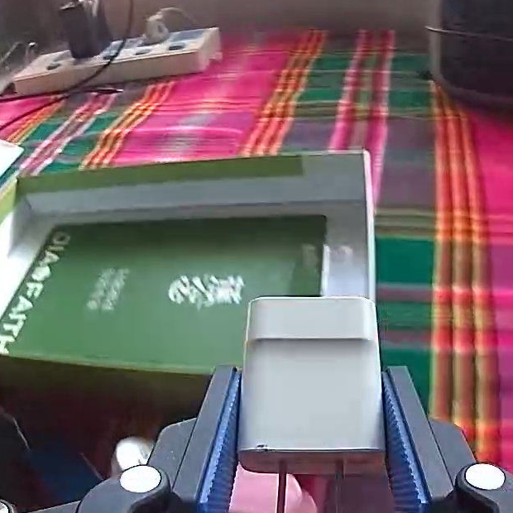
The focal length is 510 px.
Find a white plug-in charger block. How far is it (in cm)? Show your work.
Location: (310, 379)
Edges: (241, 385), (381, 385)
Size in the image = 381 − 241 = 140 px
Actual size ≈ 3.0 cm
Depth = focal length × actual size / size in the image = 510 × 3.0 / 140 = 10.9 cm
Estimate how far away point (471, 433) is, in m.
0.191
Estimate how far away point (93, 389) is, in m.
0.206
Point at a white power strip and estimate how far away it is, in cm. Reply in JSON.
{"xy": [186, 50], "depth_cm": 48.3}
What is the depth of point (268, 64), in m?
0.490
